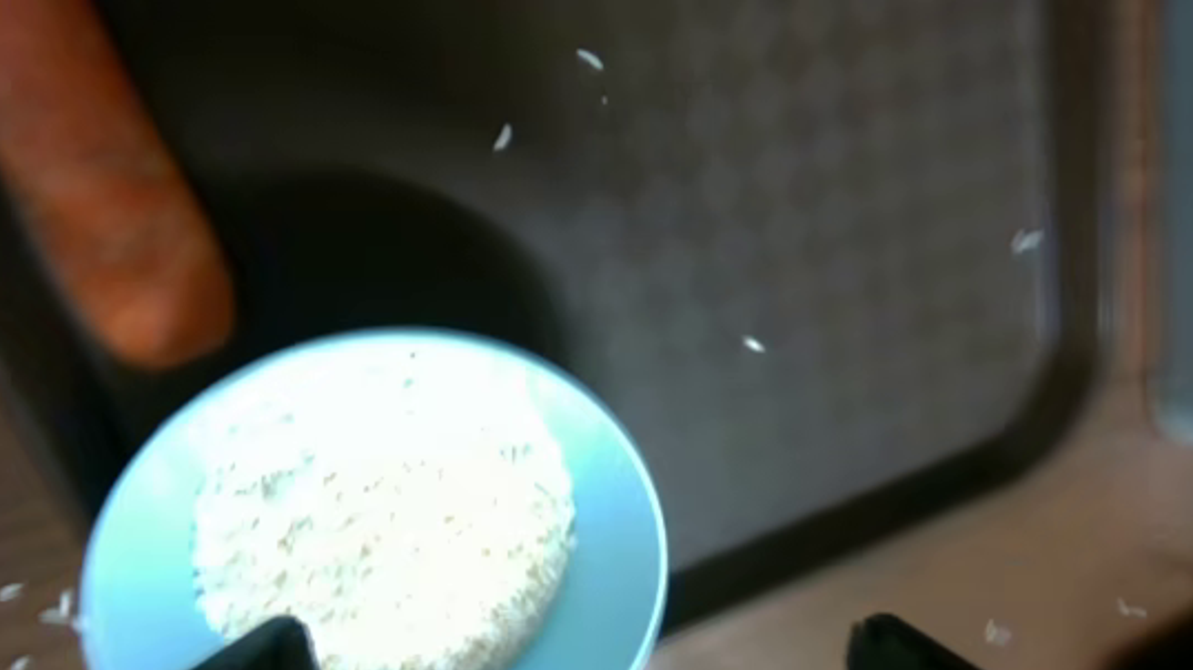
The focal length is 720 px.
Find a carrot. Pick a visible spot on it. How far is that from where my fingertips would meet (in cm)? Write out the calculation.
Where the fingertips would meet: pixel (577, 653), depth ≈ 9.5 cm
Carrot: pixel (92, 178), depth ≈ 13.4 cm
Forward = object depth - fingertip depth = 13.4 - 9.5 = 3.9 cm
Right of the fingertips ≈ -9.2 cm
Down from the fingertips ≈ -7.5 cm
Straight-line distance = √(forward² + right² + down²) = √(3.9² + (-9.2)² + (-7.5)²) = 12.5 cm
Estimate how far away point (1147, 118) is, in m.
0.232
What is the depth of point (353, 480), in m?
0.171
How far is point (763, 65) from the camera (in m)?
0.189
